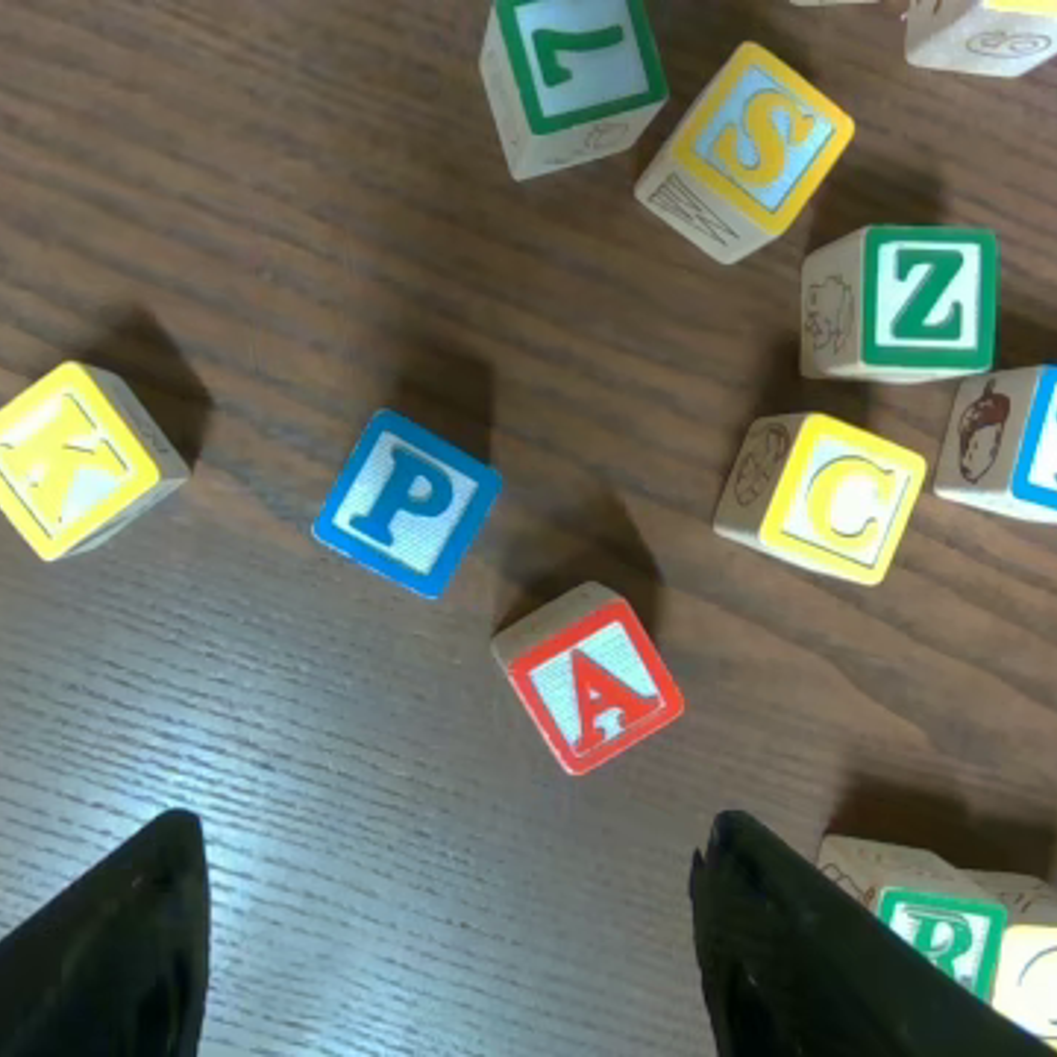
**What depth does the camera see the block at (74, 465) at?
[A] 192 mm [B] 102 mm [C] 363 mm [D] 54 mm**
A

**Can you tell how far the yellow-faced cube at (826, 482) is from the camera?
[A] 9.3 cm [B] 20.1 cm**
B

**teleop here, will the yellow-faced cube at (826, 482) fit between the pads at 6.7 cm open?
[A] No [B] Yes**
B

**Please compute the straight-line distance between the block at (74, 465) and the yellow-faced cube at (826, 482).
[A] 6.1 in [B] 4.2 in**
A

